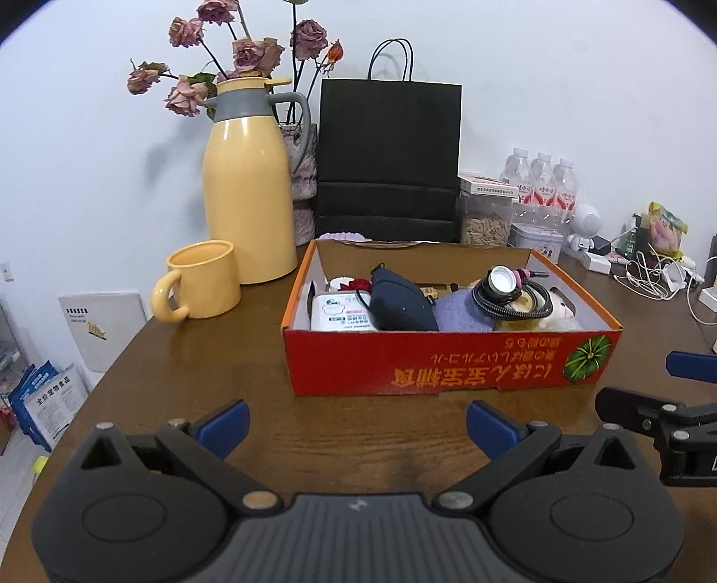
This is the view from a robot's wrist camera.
What's the depth of the navy pouch at (401, 303) in this frame? Give it in centimeters. Roughly is fine. Don't use digits.
Thirty centimetres.
What's the depth of the white labelled container at (339, 312) in this frame? Give it in centimeters. Roughly is fine. Don't use digits.
Thirty-one centimetres.
What's the depth of the red cardboard box at (448, 359) in this frame? Give it in centimeters. Roughly is fine. Don't use digits.
Twenty-six centimetres.
What's the depth of the brown wooden table at (215, 359) in this frame? Give it in centimeters. Roughly is fine. Don't use digits.
Thirty-three centimetres.
What's the depth of the black paper bag at (388, 157) in this frame? Give it in centimeters. Roughly is fine. Don't use digits.
Fifty-four centimetres.
What's the depth of the spot at pixel (295, 388) in this frame? Give it in centimeters. Roughly is fine. Don't use digits.
Twenty-eight centimetres.
How far from the camera would you say the purple cloth at (464, 314) is? Give it in centimeters. Roughly is fine. Don't use digits.
Thirty-four centimetres.
Using depth, how far is the white plush toy at (563, 310) from the yellow thermos jug at (247, 189)? Give it in centimeters. Roughly is fine. Don't use digits.
Forty-three centimetres.
